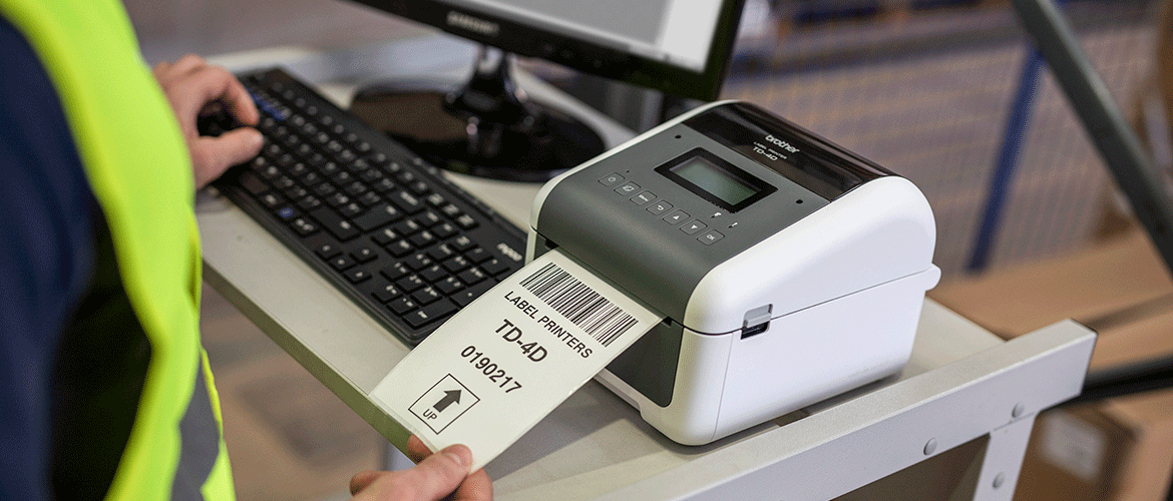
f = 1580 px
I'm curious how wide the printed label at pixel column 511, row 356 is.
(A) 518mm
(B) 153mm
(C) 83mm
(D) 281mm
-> C
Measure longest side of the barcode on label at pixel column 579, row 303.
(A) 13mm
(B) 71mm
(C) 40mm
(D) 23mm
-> B
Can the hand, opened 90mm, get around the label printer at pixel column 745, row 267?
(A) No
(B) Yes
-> A
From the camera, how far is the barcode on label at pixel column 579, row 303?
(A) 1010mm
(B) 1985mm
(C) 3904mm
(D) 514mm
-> A
